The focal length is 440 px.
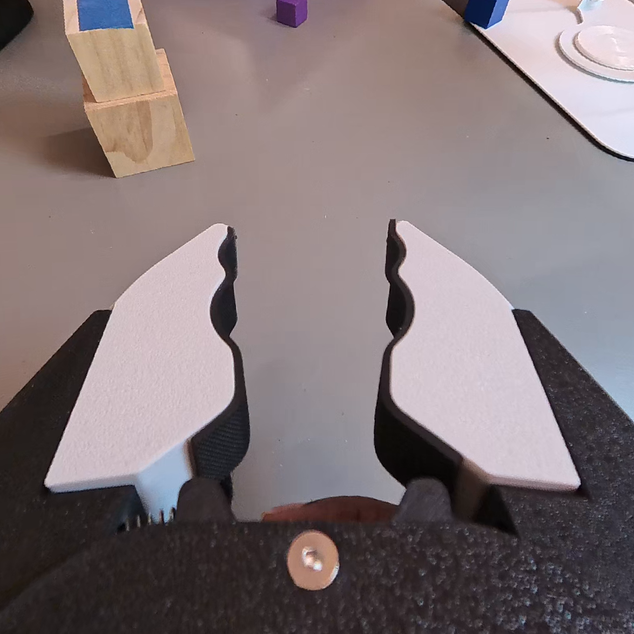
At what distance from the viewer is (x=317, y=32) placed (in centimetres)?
35.0

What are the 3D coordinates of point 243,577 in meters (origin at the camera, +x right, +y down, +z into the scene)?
(-0.008, 0.028, 0.053)

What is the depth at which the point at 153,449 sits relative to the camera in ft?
0.225

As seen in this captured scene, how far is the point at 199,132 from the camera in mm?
287

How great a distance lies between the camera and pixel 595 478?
66mm

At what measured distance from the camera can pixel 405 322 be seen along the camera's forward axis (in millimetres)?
96

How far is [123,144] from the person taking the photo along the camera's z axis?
0.810 ft

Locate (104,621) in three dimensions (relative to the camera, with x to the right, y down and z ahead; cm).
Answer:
(-2.2, 3.0, 5.0)

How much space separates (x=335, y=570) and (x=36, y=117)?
14.02 inches

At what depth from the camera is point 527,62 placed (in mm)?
328

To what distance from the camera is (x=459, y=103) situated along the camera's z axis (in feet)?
1.012

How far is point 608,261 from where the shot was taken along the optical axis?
0.805 ft

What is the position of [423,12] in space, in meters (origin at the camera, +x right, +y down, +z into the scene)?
(0.100, -0.288, 0.369)
